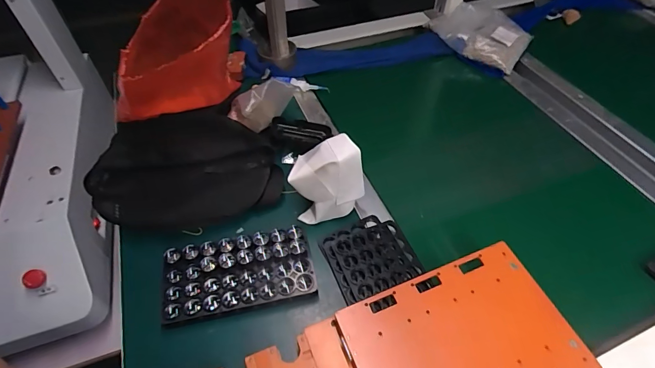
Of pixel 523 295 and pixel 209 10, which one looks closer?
pixel 523 295

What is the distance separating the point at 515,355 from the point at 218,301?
34.7 centimetres

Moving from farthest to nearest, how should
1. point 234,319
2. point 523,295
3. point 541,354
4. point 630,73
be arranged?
point 630,73 > point 234,319 > point 523,295 > point 541,354

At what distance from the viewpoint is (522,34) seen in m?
0.86

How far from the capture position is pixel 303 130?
0.66 metres

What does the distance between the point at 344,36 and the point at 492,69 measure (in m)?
0.36

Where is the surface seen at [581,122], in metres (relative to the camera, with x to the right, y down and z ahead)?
(0.495, -0.121, 0.715)

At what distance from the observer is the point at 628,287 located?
1.609 feet

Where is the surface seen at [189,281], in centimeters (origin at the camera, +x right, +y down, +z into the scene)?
(-18.0, 12.7, 47.9)

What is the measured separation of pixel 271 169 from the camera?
1.930 ft

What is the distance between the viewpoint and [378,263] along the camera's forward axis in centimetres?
50.0

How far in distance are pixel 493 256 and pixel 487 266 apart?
16 mm

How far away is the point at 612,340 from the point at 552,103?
1.605ft

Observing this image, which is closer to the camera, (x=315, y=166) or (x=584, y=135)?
(x=315, y=166)

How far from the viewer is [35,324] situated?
1.883 ft

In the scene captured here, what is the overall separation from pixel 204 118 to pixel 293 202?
0.22 metres

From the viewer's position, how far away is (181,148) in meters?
0.60

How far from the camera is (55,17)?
79.3cm

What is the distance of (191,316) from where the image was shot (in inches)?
17.78

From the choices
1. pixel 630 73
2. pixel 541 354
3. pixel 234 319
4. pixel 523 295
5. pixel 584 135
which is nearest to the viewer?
pixel 541 354

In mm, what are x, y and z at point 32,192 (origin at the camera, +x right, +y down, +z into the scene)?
(-494, 14, 614)

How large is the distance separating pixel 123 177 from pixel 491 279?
0.55m

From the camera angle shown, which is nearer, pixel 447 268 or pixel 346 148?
pixel 447 268
